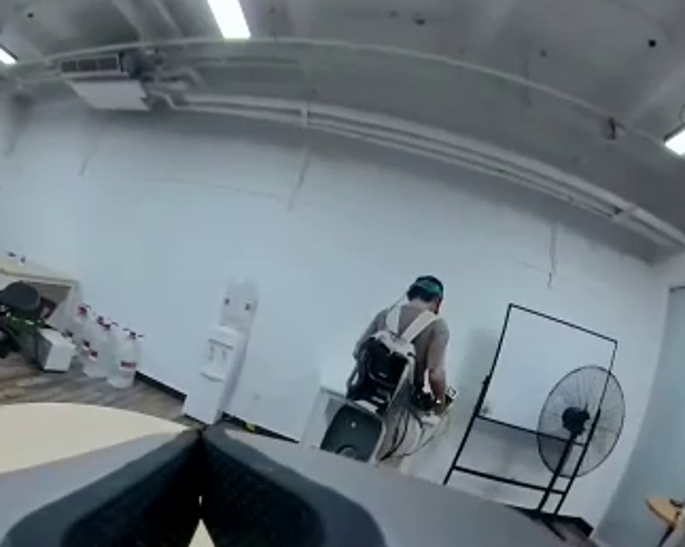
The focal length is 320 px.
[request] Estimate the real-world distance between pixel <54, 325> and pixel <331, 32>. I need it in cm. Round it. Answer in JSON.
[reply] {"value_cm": 392}
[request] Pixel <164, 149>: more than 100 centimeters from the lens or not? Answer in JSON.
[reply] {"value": true}
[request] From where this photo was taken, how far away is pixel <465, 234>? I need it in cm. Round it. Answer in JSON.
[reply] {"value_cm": 290}
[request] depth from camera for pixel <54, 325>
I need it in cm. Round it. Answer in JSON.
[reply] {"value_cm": 227}
